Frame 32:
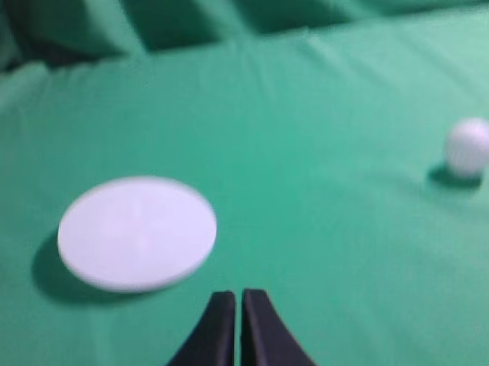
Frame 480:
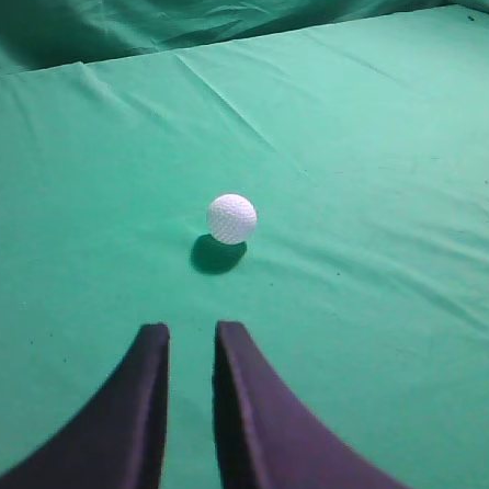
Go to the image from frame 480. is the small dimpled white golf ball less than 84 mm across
Yep
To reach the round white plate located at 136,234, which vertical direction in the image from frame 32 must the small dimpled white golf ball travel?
down
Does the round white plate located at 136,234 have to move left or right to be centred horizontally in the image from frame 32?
right
